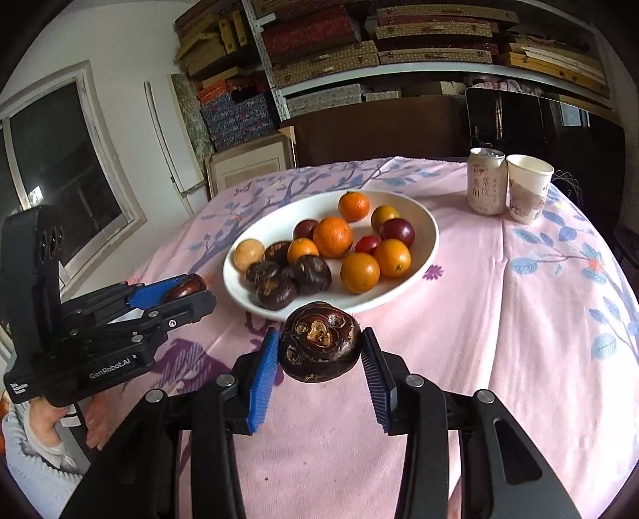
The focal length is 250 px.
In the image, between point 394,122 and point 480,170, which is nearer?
point 480,170

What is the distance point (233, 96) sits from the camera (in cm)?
117.7

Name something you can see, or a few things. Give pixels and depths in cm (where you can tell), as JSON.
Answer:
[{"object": "paper cup", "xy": [528, 187]}, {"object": "white plate", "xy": [429, 236], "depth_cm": 24.6}, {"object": "drink can", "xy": [487, 181], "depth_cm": 26.2}, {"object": "pink patterned tablecloth", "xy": [519, 319], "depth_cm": 16.3}]

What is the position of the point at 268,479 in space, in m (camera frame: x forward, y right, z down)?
(0.124, -0.037, 0.146)

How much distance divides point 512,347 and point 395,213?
0.20 metres

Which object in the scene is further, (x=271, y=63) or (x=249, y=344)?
(x=271, y=63)

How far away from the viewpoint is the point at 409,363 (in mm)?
175

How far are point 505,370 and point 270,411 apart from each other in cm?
18.7

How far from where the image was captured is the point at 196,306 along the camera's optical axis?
15.1 centimetres

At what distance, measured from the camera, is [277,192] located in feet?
1.79

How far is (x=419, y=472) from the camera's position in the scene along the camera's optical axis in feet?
0.13

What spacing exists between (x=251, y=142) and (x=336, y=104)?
0.52 metres

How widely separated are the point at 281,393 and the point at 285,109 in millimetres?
1342

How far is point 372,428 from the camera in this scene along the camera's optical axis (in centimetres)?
14.2

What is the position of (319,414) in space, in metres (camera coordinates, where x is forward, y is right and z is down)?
(0.161, -0.002, 0.106)

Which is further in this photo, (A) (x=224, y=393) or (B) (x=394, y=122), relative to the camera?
(B) (x=394, y=122)

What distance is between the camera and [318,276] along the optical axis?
232 mm

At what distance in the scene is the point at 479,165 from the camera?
258 millimetres
